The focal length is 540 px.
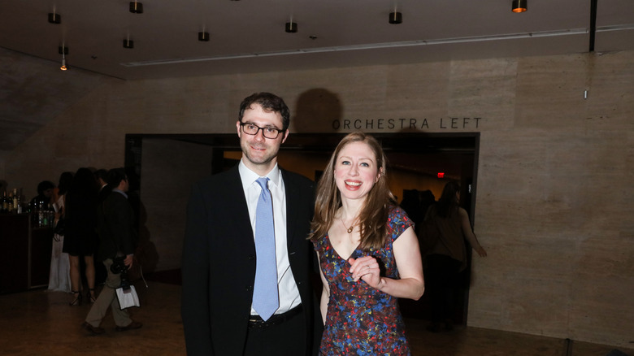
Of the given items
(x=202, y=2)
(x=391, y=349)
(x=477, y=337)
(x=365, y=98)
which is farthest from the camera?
(x=365, y=98)

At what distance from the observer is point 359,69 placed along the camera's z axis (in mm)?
7309

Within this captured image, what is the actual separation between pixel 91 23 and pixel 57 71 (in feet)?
10.3

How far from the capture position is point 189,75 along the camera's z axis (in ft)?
27.7

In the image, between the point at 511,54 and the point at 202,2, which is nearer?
the point at 202,2

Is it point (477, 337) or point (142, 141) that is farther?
point (142, 141)

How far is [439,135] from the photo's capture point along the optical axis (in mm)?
6824

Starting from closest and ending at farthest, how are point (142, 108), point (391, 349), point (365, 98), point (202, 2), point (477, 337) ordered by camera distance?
point (391, 349) → point (202, 2) → point (477, 337) → point (365, 98) → point (142, 108)

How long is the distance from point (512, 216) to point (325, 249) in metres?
4.73

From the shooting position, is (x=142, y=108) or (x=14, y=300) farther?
(x=142, y=108)

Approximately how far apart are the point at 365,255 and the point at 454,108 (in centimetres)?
492

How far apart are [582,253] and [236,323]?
202 inches

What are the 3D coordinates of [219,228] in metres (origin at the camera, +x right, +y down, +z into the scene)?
(-0.42, 0.22, 2.30)

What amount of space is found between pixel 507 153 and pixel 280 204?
185 inches

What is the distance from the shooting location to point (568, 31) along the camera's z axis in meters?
5.39

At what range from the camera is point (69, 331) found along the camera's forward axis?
5.70 meters

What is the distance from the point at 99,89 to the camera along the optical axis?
936 centimetres

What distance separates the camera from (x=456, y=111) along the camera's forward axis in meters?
6.74

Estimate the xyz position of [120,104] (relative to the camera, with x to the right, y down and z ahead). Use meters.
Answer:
(-3.32, -1.24, 9.18)

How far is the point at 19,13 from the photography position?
562 centimetres

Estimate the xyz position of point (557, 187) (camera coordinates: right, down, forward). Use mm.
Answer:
(2772, 108, 6262)

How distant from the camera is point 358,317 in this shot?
222cm

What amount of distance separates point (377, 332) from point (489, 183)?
481cm
